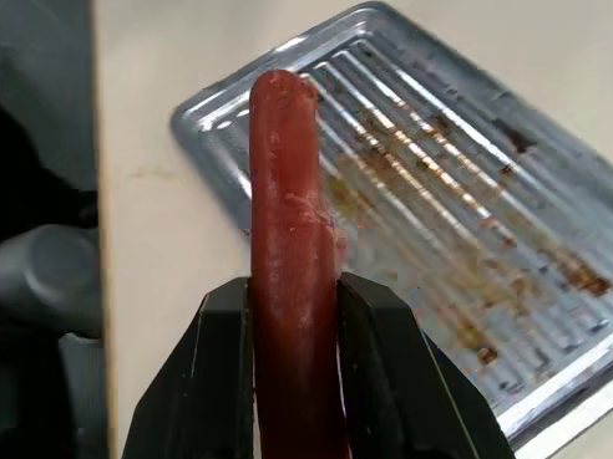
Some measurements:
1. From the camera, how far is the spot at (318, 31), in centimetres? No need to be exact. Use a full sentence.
The camera is separated from the spot at (318, 31) by 27 cm.
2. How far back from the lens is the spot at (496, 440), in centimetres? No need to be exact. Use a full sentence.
The scene depth at the spot at (496, 440) is 6 cm.
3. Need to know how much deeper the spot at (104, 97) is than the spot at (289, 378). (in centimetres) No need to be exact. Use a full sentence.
Relative to the camera, the spot at (104, 97) is deeper than the spot at (289, 378) by 18 cm.
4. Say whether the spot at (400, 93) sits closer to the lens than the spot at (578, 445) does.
No.
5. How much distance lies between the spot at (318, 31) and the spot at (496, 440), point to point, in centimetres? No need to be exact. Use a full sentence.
Taking depth into account, the spot at (318, 31) and the spot at (496, 440) are 25 cm apart.
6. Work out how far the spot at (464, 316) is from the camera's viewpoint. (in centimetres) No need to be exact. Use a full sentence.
From the look of it, the spot at (464, 316) is 20 cm from the camera.
